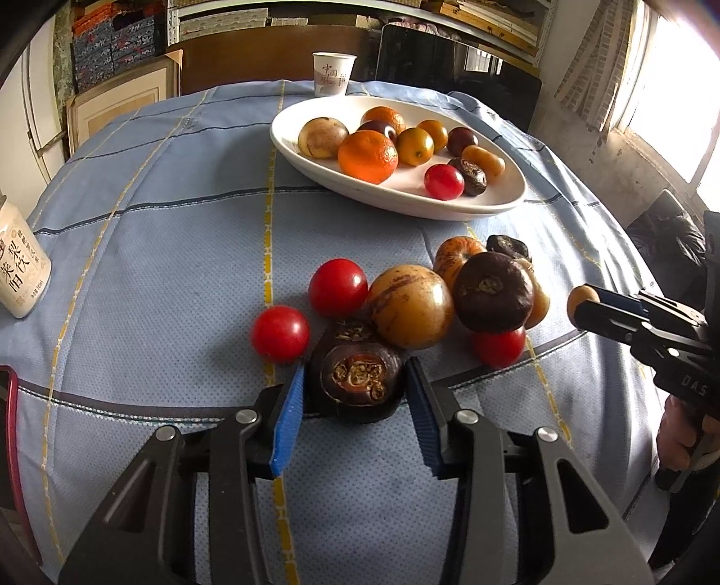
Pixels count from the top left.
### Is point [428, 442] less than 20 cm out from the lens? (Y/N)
Y

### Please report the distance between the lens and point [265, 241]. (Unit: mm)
171 mm

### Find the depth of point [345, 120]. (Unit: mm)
286 mm

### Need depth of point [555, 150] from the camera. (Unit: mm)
1128 mm

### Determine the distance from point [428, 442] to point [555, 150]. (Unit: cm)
179.1 cm

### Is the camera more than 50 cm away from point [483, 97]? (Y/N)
Y

